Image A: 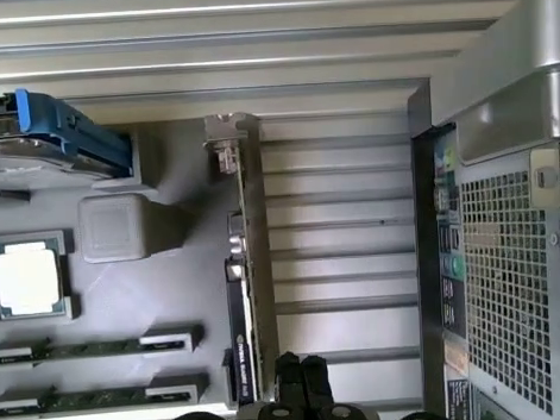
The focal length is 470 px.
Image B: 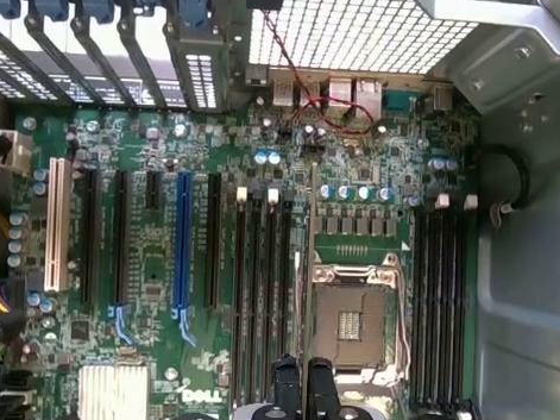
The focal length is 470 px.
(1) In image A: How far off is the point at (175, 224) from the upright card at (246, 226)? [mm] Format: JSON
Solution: {"answer_mm": 67}
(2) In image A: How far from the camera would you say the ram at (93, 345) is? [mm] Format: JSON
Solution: {"answer_mm": 322}
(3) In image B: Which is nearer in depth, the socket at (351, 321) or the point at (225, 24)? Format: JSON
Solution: {"answer": "point at (225, 24)"}
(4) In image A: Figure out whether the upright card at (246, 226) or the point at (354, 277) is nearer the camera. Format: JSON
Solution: {"answer": "upright card at (246, 226)"}
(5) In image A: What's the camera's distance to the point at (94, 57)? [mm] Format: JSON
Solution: {"answer_mm": 346}
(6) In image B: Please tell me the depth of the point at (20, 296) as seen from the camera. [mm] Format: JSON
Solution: {"answer_mm": 294}
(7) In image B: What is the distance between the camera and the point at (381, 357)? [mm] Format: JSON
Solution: {"answer_mm": 319}
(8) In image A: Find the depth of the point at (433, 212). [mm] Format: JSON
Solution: {"answer_mm": 330}
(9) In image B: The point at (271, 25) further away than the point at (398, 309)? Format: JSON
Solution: {"answer": false}
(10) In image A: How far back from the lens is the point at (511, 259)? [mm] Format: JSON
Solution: {"answer_mm": 235}
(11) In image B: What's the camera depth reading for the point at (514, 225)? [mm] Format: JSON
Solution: {"answer_mm": 301}
